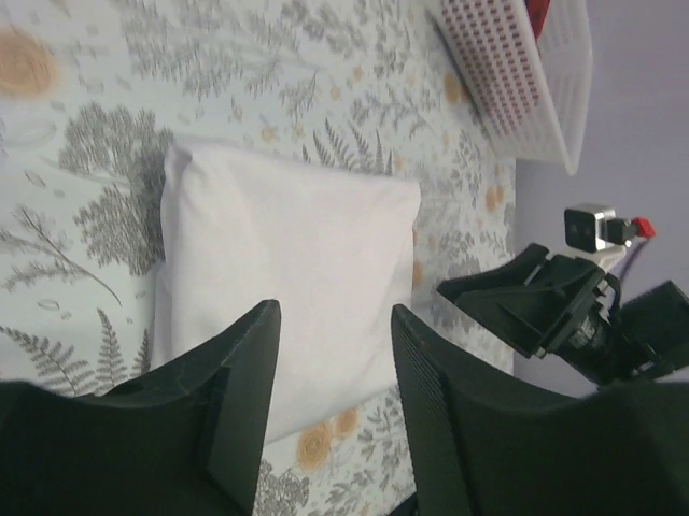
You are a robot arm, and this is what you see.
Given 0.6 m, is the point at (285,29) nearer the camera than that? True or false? true
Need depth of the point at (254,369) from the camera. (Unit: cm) 11.0
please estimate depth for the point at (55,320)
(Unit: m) 0.199
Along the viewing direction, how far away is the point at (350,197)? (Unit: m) 0.334
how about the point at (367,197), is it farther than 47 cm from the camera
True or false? false
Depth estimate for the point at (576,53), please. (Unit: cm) 65.3
